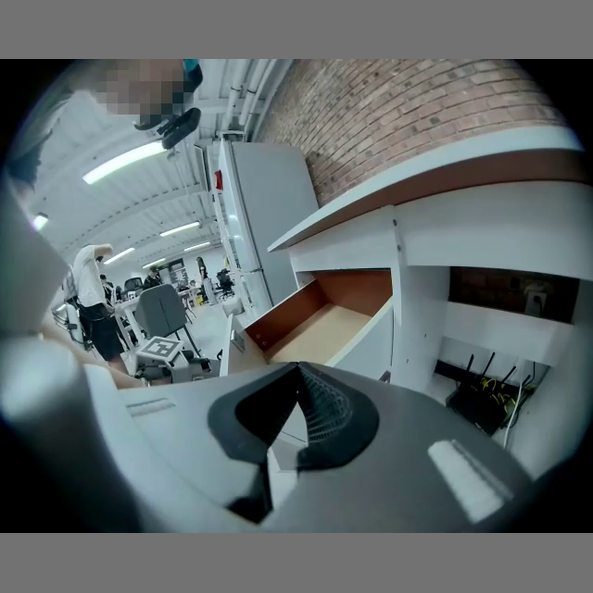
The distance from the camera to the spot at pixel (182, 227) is 300.2 cm.
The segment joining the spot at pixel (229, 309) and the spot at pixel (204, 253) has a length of 268.6 cm.
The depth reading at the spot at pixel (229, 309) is 238.4 cm.
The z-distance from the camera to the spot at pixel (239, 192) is 60.8 cm.
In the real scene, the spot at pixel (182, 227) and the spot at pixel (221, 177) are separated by 376.4 cm, point to point.
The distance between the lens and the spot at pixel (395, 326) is 18.0 cm.
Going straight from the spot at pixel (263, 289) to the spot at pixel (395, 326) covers 65.1 cm.
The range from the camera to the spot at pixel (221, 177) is 68.5 cm.
